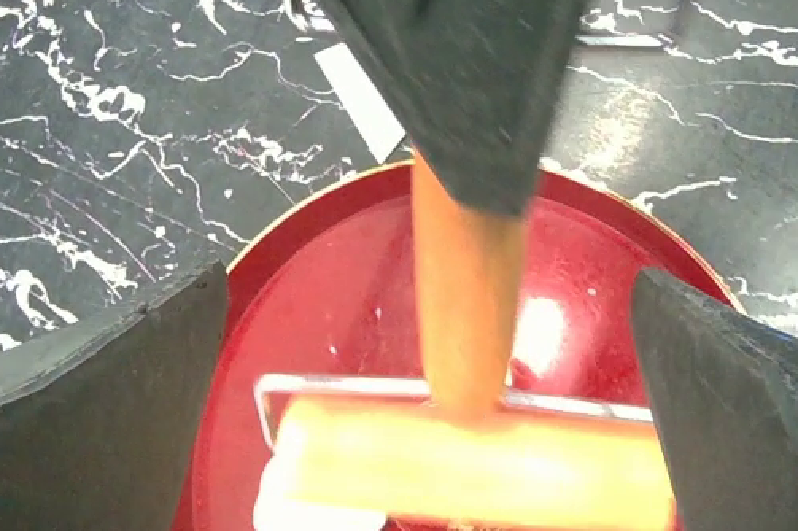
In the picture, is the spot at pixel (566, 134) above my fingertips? Yes.
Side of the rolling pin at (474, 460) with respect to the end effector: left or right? Right.
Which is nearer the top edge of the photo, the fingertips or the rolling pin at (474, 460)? The fingertips.
